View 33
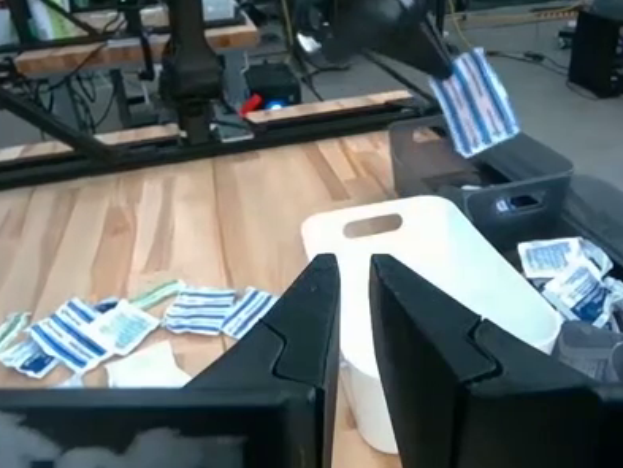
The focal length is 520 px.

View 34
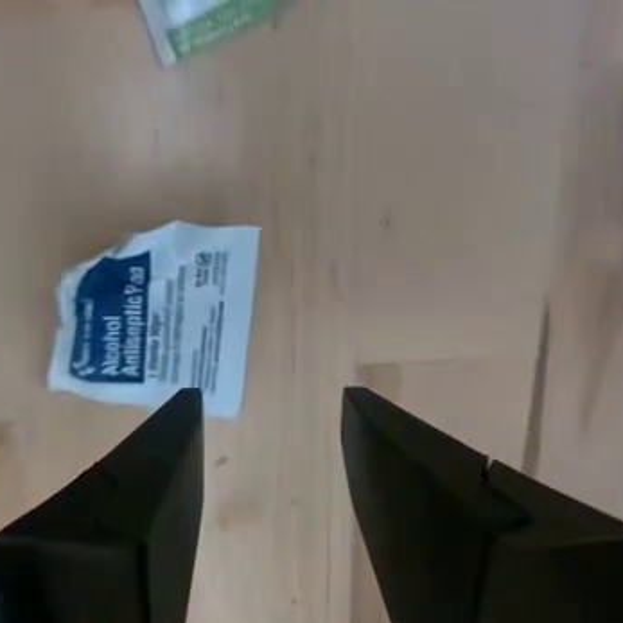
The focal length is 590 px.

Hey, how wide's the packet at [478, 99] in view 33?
51mm.
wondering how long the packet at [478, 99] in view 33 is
80mm.
